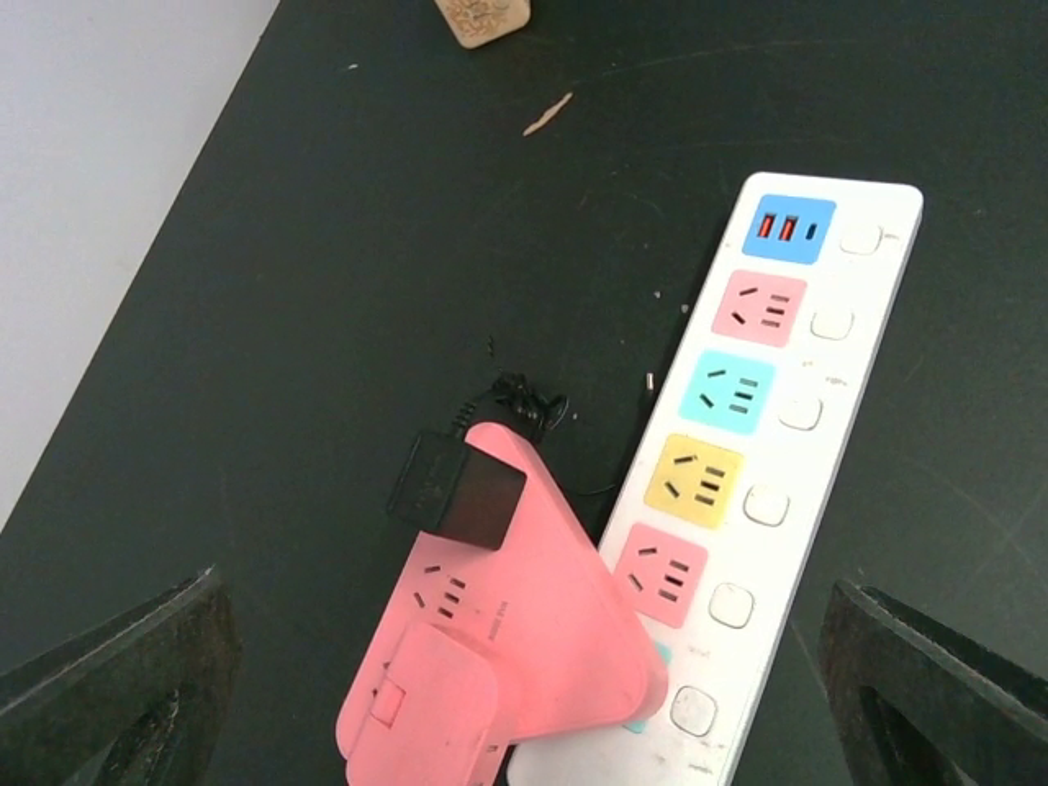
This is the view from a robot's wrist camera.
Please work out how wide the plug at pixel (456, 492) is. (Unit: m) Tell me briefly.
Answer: 0.033 m or so.
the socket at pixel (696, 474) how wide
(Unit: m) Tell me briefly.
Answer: Approximately 0.032 m.
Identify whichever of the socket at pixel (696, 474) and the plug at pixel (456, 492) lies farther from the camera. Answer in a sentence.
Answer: That's the socket.
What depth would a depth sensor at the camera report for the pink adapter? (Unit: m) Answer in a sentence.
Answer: Its depth is about 0.245 m.
